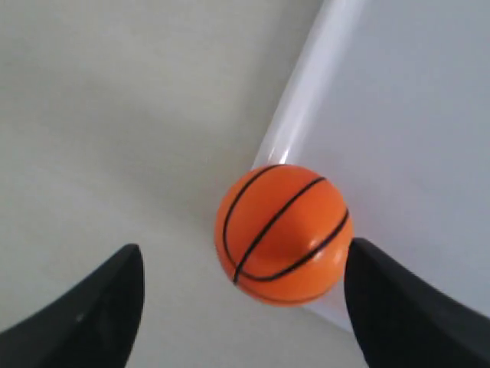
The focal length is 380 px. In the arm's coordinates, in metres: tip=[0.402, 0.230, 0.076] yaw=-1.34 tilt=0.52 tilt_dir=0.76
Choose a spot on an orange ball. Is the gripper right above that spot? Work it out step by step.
Orange ball: pixel (283, 234)
Where the gripper would land: (263, 263)
Offset right in the image ≈ 0.007 m
Offset up in the image ≈ 0.012 m
Image right, in the arm's axes = (cos(yaw), sin(yaw)) = (cos(-1.34), sin(-1.34)) = (0.229, -0.973)
Image up, in the arm's axes = (-sin(yaw), cos(yaw)) = (0.973, 0.229)
Move = offset right × image right + offset up × image up = 0.007 × (0.229, -0.973) + 0.012 × (0.973, 0.229) = (0.013, -0.004) m
New position = tip + move = (0.402, 0.230) + (0.013, -0.004) = (0.415, 0.226) m
Distance to move = √(0.013² + (-0.004)²) = 0.014 m
Lined up (within 0.02 m)? 0.014 < 0.02, so yes
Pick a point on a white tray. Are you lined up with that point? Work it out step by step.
White tray: pixel (429, 153)
Where the gripper would land: (263, 263)
Offset right in the image ≈ 0.069 m
Offset up in the image ≈ 0.048 m
Image right, in the arm's axes = (cos(yaw), sin(yaw)) = (cos(-1.34), sin(-1.34)) = (0.229, -0.973)
Image up, in the arm's axes = (-sin(yaw), cos(yaw)) = (0.973, 0.229)
Move = offset right × image right + offset up × image up = 0.069 × (0.229, -0.973) + 0.048 × (0.973, 0.229) = (0.063, -0.056) m
New position = tip + move = (0.402, 0.230) + (0.063, -0.056) = (0.465, 0.174) m
Distance to move = √(0.063² + (-0.056)²) = 0.084 m
Lined up (within 0.02 m)? 0.084 ≥ 0.02, so no
